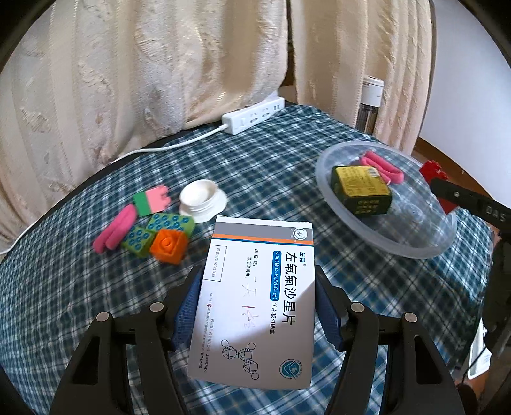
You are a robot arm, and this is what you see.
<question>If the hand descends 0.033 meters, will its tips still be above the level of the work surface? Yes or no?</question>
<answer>Yes.</answer>
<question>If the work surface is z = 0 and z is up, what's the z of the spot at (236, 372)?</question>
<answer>0.075 meters.</answer>
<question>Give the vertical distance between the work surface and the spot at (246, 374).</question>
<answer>0.075 meters.</answer>
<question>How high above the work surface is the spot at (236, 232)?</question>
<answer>0.082 meters.</answer>
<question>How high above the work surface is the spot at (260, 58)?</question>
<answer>0.156 meters.</answer>
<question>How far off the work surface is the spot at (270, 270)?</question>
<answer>0.078 meters.</answer>
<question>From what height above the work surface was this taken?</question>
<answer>0.177 meters.</answer>
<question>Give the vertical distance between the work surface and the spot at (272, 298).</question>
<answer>0.076 meters.</answer>
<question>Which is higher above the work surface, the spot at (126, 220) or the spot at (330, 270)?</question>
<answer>The spot at (126, 220).</answer>
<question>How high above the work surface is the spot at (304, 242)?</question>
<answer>0.078 meters.</answer>
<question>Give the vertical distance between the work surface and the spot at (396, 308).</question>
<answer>0.000 meters.</answer>
